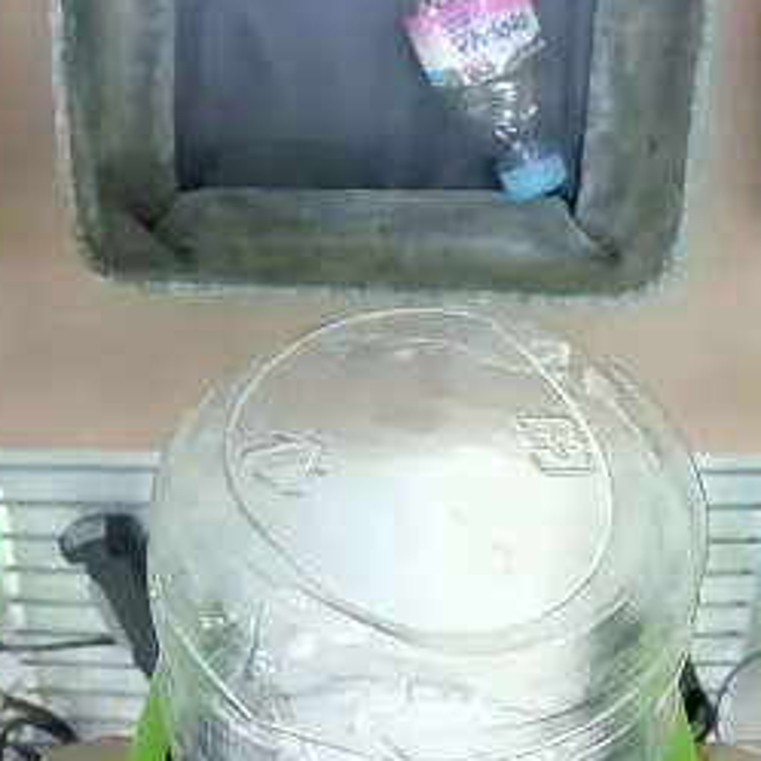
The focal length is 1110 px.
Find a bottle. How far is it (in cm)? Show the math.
Position in the image: (472, 25)
Endpoints: (414, 45), (532, 11)
Size in the image = sqrt((532 - 414)^2 + (45 - 11)^2) = 123 px
True size ≈ 5.6 cm
Depth = focal length * true size / size in the image = 1110 * 5.6 / 123 = 50.5 cm
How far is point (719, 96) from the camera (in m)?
0.539
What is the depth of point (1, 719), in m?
0.856
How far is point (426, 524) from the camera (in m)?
0.100
